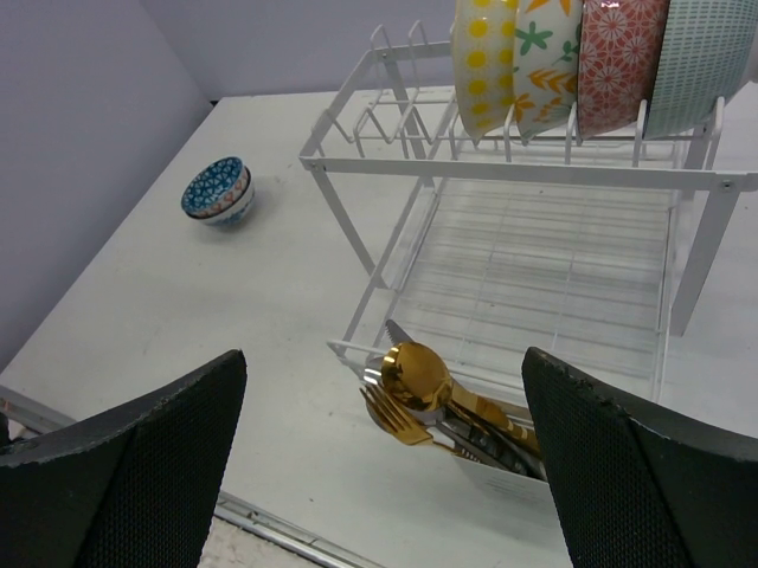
(1) how much to nudge the hand left or right for the white rack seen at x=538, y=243
(A) left by 179 mm
(B) right by 179 mm
Solution: B
(2) Is the closest approach of the TCP's axis to the yellow-dotted bowl seen at x=486, y=23 within 30 mm?
(A) Yes
(B) No
Solution: B
(3) What distance along the pointing axis separates the jaws from the yellow-dotted bowl seen at x=486, y=23?
(A) 110 mm
(B) 192 mm
Solution: B
